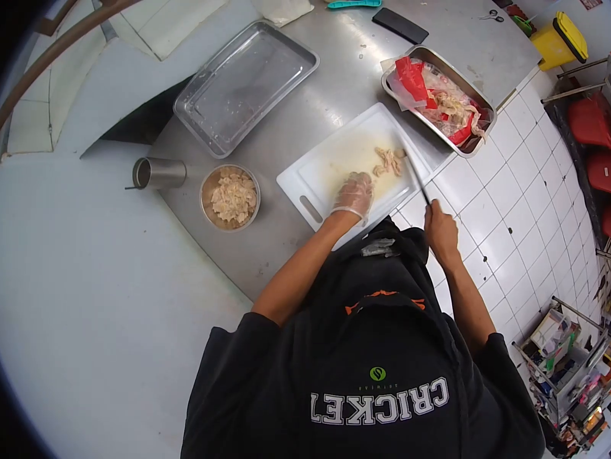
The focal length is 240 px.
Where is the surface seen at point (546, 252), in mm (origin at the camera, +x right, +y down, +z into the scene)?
(2089, 213, 1209)

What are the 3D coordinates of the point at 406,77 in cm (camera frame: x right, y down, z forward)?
(23.5, -37.6, 44.6)

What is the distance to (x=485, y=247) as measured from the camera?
1334 millimetres

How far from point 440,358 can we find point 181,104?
836 mm

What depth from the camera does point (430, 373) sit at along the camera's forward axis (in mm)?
174

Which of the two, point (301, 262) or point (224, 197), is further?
point (224, 197)

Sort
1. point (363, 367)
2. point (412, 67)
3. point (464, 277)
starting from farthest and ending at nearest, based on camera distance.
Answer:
point (412, 67) → point (464, 277) → point (363, 367)

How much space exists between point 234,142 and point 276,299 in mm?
447

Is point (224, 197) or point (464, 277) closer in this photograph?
point (464, 277)

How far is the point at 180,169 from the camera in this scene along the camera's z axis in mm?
642

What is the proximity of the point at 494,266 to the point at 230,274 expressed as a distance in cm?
179.8

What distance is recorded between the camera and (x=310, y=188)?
59.6cm

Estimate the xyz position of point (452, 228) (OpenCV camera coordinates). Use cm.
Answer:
(33.4, -0.2, 46.0)

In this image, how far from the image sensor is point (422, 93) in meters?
0.43

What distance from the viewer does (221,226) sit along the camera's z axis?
2.044ft

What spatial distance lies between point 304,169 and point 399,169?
24.3 cm

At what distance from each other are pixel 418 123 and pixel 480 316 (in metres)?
0.51

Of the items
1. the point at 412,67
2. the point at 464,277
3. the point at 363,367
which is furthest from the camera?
the point at 412,67

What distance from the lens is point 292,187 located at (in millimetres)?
605

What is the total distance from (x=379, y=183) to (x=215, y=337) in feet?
1.63

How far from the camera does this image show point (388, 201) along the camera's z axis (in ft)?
1.89

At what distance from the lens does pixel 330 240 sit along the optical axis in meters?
0.46
